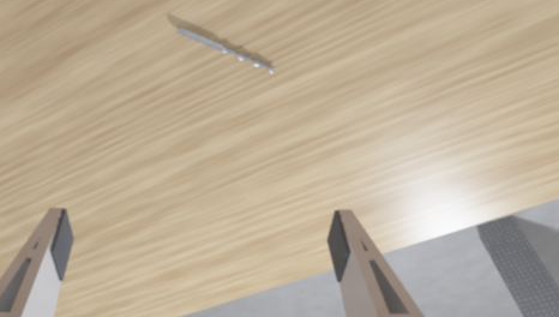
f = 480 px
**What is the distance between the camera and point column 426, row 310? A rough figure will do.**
195 centimetres

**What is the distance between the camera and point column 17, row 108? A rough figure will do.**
32 centimetres

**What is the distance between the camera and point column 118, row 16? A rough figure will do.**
29 centimetres

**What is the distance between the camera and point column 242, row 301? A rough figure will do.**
177 centimetres

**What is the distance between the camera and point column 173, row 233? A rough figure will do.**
43 centimetres

